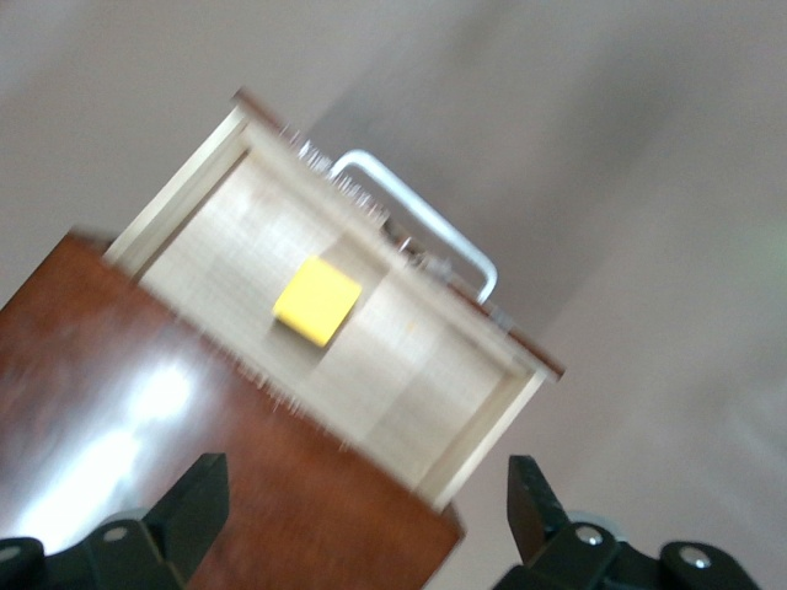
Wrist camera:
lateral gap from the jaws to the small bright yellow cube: left: 51 millimeters
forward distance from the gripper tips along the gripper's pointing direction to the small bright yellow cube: 222 millimeters
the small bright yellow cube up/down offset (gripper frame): up: 48 millimeters
